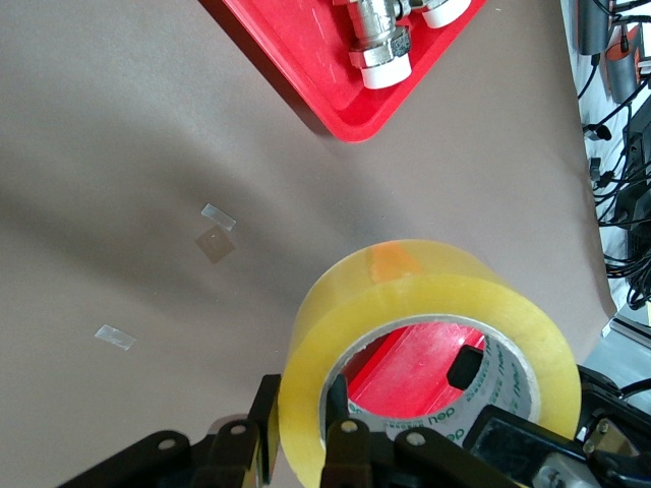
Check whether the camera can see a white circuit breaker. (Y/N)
N
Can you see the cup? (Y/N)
N
